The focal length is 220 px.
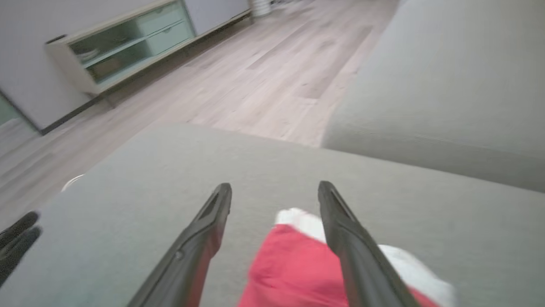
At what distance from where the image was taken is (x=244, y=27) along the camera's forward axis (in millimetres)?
2712

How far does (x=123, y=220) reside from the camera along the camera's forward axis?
1.049 ft

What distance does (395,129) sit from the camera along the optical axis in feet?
1.371

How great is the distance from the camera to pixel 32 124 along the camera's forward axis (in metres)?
1.591

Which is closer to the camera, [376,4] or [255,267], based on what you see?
[255,267]

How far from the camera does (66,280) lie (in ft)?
0.871

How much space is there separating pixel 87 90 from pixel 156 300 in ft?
7.080

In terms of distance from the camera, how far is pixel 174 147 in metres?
0.456

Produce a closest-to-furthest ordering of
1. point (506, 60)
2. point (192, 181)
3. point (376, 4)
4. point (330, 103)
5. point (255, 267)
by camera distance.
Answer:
point (255, 267)
point (192, 181)
point (506, 60)
point (330, 103)
point (376, 4)

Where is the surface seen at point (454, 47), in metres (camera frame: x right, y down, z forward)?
(0.444, -0.260, 0.545)

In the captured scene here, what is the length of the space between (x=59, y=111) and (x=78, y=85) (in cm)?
26.0

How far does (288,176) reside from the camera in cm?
32.8

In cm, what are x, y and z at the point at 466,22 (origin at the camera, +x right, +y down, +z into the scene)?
(57.0, -38.5, 65.2)

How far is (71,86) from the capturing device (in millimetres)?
1706

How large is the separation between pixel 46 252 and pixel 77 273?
0.098 meters

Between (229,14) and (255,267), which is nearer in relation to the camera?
(255,267)

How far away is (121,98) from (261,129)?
4.669ft
